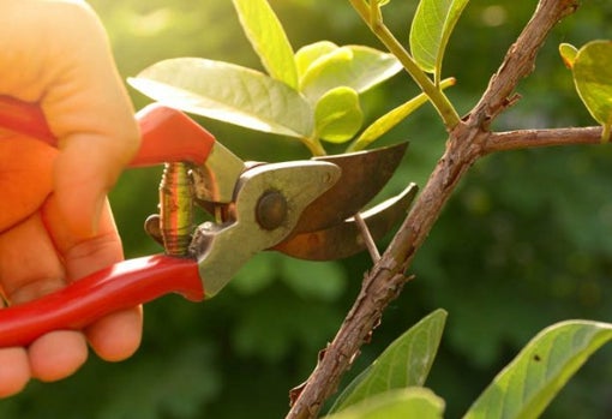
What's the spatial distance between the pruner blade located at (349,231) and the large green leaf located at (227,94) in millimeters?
My estimate is 86 mm.
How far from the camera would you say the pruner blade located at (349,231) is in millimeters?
Roughly 686 mm from the viewpoint.
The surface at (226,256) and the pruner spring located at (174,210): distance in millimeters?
It's about 27 mm.
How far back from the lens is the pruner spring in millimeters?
Roughly 646 mm.
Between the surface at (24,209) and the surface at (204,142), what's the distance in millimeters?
93 mm
